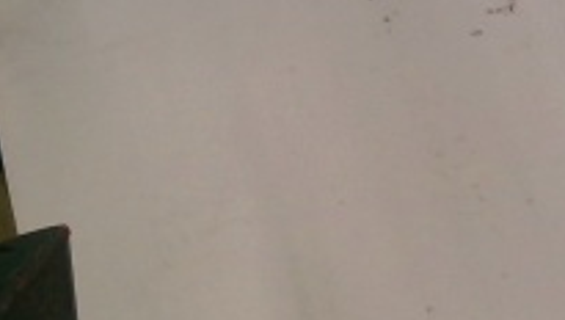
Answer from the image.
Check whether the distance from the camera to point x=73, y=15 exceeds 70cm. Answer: No.
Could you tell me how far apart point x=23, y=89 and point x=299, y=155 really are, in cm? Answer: Straight line: 13.1cm.
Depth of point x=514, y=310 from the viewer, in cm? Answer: 25.1cm.
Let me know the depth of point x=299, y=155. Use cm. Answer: Depth: 26.9cm.
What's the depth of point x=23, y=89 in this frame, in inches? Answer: Roughly 11.0in from the viewpoint.
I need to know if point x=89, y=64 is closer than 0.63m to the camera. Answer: Yes.
